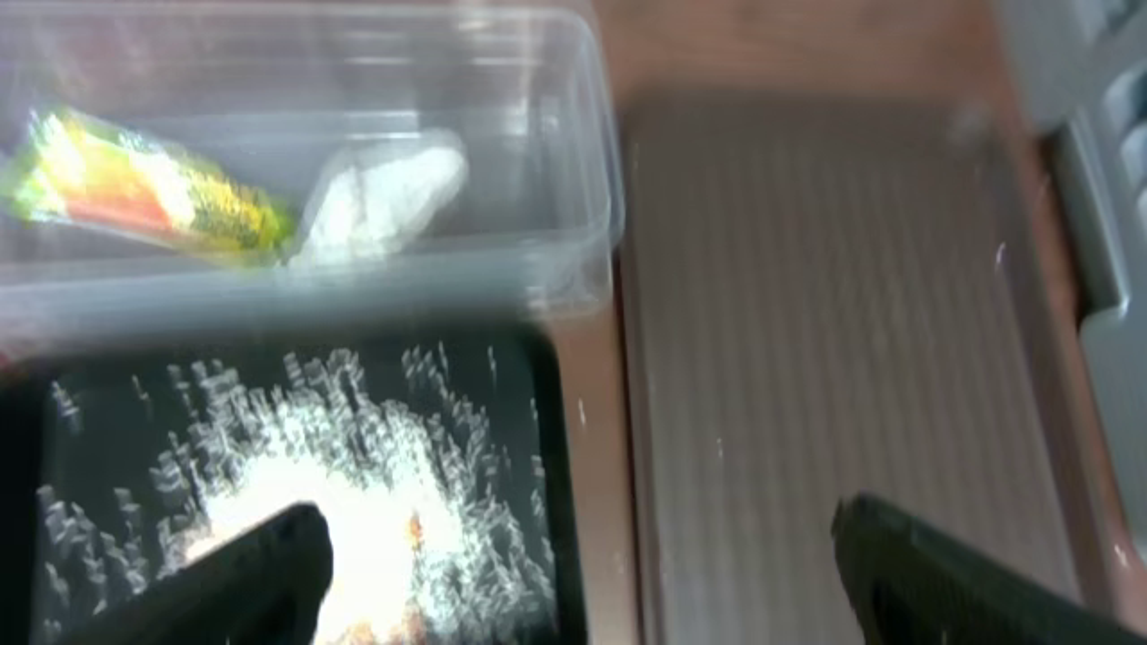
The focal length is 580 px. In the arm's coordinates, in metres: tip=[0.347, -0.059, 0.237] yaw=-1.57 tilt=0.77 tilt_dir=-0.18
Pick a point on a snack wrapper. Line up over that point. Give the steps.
Snack wrapper: pixel (101, 178)
Going straight down, the gripper lands at: (501, 508)
Offset right in the image: about -0.226 m
Offset up in the image: about 0.169 m
Image right, in the arm's axes = (cos(yaw), sin(yaw)) = (cos(-1.57), sin(-1.57)) = (0.001, -1.000)
Image up, in the arm's axes = (-sin(yaw), cos(yaw)) = (1.000, 0.001)
Move = offset right * image right + offset up * image up = -0.226 * (0.001, -1.000) + 0.169 * (1.000, 0.001) = (0.169, 0.226) m
Target = tip + move = (0.347, -0.059) + (0.169, 0.226) = (0.516, 0.167) m
Distance to move = sqrt(0.169^2 + 0.226^2) = 0.282 m
Lined up before the move (within 0.02 m)? 0.282 >= 0.02, so no
